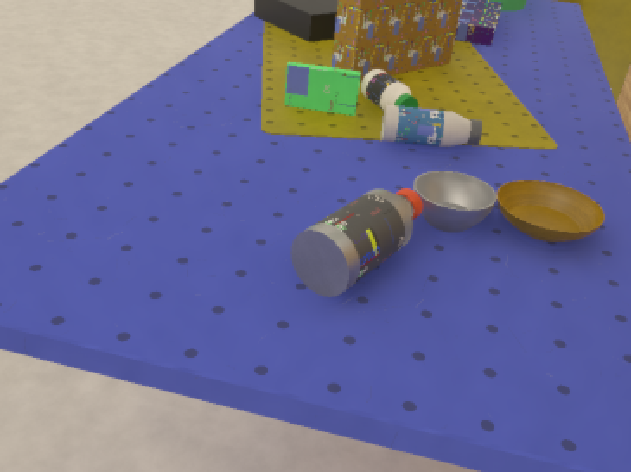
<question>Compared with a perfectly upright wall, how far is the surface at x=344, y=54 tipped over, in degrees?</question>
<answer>0°</answer>
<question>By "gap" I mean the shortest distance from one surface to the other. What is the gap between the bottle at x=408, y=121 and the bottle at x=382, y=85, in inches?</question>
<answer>1.2 inches</answer>
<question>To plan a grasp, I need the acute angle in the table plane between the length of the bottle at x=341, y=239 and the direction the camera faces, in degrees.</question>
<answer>34°</answer>
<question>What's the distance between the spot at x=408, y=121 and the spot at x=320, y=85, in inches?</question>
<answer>5.6 inches</answer>
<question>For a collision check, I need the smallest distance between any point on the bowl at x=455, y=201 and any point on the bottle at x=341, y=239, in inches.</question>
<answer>0.3 inches</answer>
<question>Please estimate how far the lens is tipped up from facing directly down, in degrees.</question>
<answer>58°</answer>
